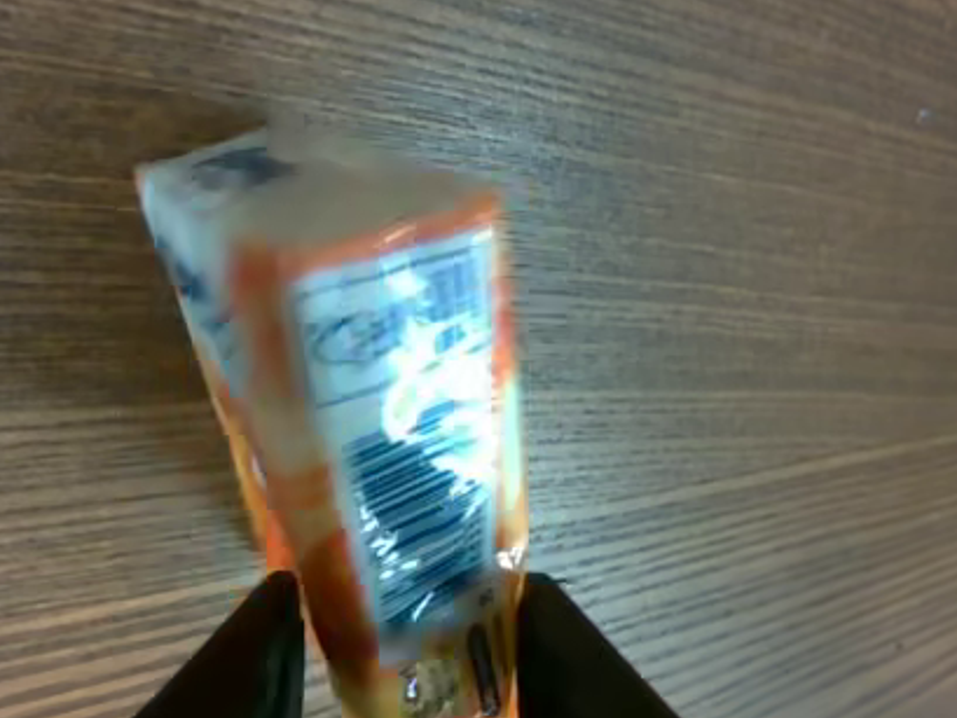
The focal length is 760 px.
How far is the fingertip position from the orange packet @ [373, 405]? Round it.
approx. 2 in
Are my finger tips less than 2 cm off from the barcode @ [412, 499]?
no
